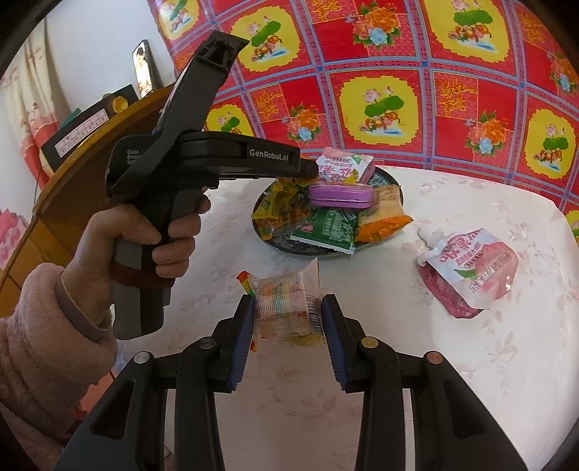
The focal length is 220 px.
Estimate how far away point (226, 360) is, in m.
0.071
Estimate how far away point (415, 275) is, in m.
0.170
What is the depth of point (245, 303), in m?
0.109
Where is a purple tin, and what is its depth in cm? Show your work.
Location: (334, 195)
Endpoints: (309, 194), (374, 197)
Span in pixels = √((374 - 309)² + (197 - 194)²) = 65 px
Actual span ≈ 5.6 cm
Distance = focal length × actual span / span in pixels = 220 × 5.6 / 65 = 19.0 cm
